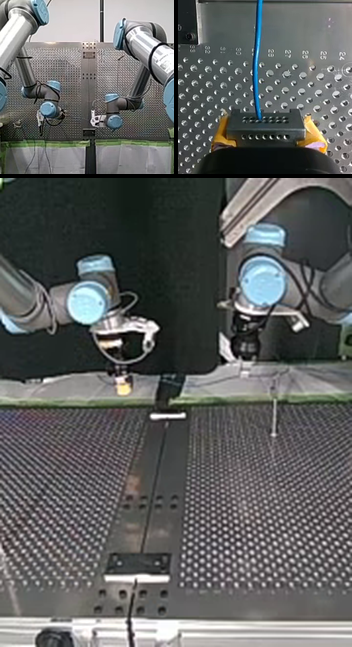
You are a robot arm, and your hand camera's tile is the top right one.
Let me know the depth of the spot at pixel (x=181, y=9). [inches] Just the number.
10.3
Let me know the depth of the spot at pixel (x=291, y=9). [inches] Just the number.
9.5
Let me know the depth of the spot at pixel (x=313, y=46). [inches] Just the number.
9.8
